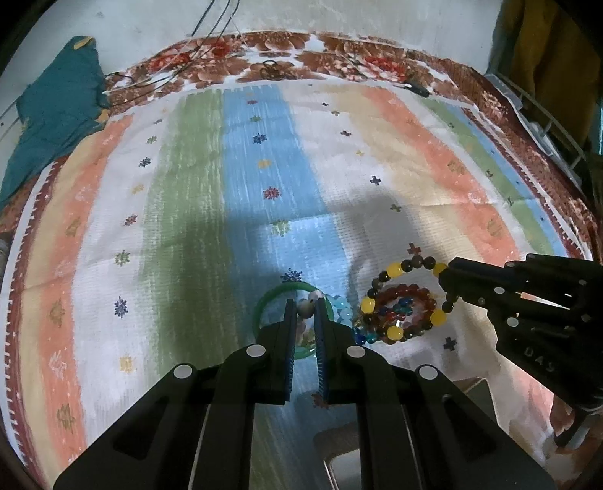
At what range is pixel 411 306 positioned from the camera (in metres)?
0.217

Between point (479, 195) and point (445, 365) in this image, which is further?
point (479, 195)

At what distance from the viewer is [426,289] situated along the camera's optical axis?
0.730 feet

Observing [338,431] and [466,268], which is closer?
[466,268]

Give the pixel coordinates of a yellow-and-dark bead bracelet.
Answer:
(393,273)

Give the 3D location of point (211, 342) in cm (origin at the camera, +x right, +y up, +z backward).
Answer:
(-8.1, -8.7, -18.7)

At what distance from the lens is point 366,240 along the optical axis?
0.250m

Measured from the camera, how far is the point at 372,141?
352mm

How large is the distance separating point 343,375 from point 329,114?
0.427m

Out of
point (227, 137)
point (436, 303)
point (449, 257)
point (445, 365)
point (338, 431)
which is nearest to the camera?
point (338, 431)

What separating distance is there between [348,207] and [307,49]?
2.030 feet

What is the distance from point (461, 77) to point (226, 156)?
0.998 metres

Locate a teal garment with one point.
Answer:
(52, 120)

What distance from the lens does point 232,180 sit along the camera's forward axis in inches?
11.26

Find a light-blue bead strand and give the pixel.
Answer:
(346, 312)

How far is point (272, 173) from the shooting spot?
0.970ft

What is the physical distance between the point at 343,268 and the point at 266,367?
6.75 inches

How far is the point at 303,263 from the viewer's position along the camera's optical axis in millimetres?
235

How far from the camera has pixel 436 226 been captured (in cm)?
27.1

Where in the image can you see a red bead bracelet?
(408, 296)

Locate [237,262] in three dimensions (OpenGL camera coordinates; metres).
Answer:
(-0.065, -0.017, -0.230)
